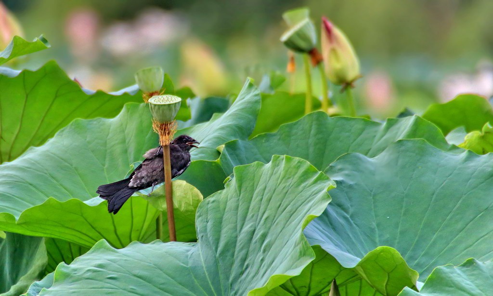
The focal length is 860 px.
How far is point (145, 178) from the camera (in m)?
1.38
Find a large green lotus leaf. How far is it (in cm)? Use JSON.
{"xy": [328, 139], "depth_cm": 158.2}
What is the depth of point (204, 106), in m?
2.00
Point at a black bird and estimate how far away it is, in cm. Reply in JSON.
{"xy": [148, 172], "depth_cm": 138.5}
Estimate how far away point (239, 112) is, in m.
1.56
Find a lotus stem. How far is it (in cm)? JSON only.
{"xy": [169, 194], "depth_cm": 132.0}
